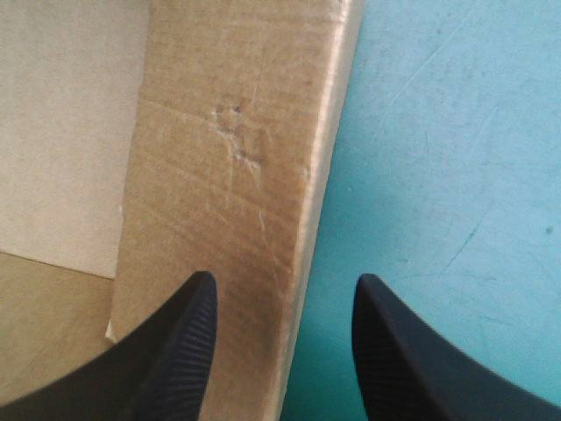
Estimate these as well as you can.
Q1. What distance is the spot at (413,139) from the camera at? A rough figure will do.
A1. 23 centimetres

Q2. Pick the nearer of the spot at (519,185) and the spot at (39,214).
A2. The spot at (519,185)

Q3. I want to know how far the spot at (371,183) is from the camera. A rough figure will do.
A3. 24 centimetres

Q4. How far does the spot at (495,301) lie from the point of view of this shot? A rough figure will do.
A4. 23 centimetres

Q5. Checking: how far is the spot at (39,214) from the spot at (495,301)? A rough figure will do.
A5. 27 centimetres

